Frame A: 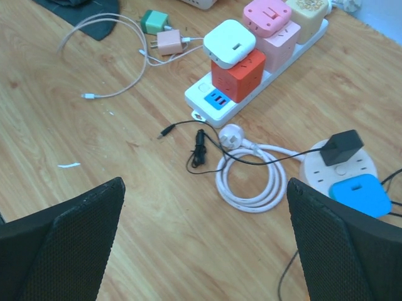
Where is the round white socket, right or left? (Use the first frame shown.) right
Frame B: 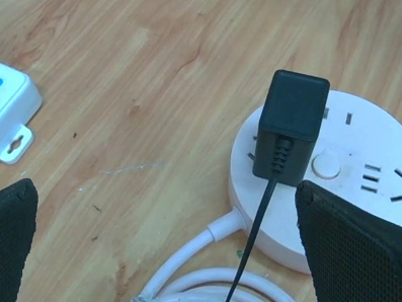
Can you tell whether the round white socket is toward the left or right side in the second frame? right
